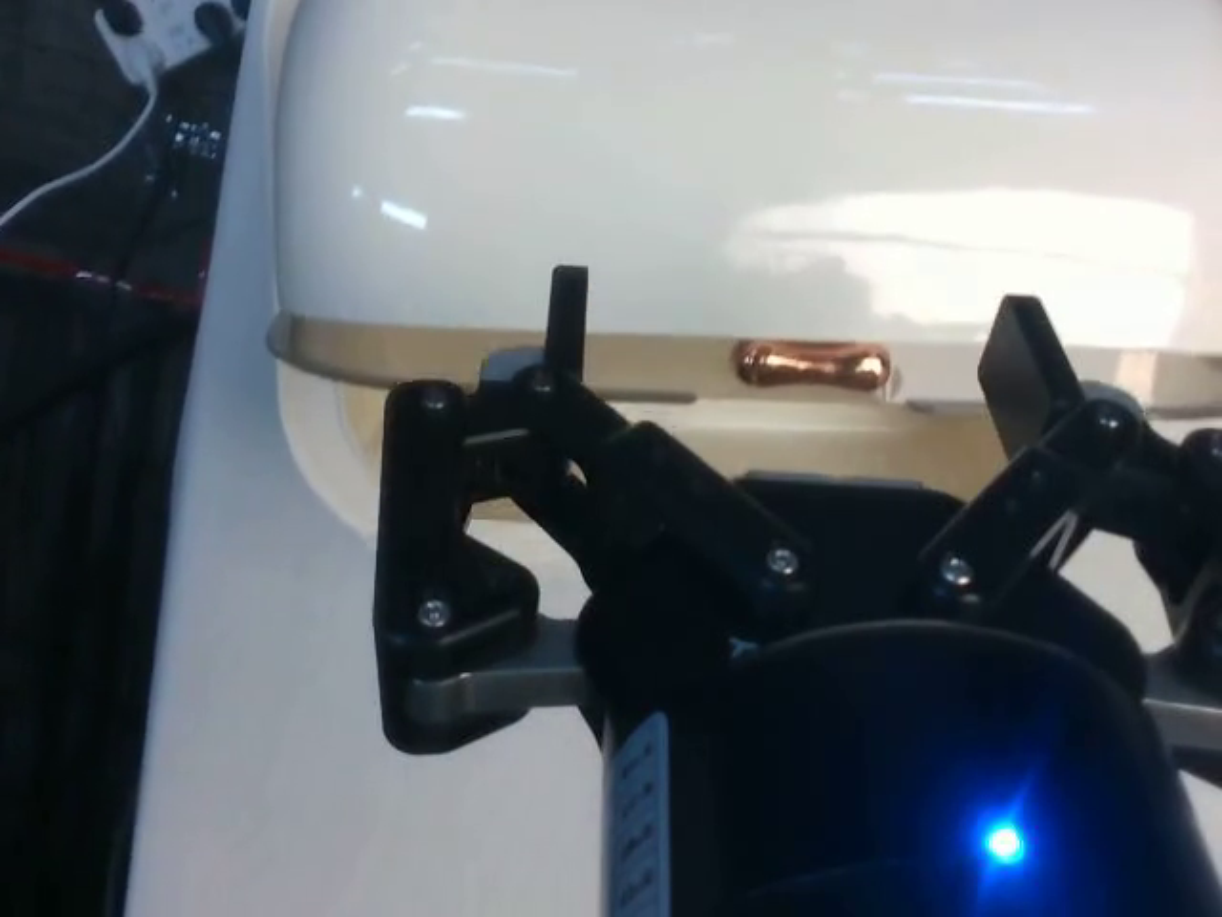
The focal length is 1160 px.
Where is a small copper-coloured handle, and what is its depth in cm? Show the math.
Pixel: (860, 367)
Edge pixels: (735, 363), (890, 367)
Size in the image = √((890 − 735)² + (367 − 363)²) = 155 px
Physical size ≈ 4.3 cm
Distance from the camera = focal length × physical size / size in the image = 1160 × 4.3 / 155 = 32.2 cm
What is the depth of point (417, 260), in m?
0.312
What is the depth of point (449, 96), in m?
0.308
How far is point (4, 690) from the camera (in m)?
1.414
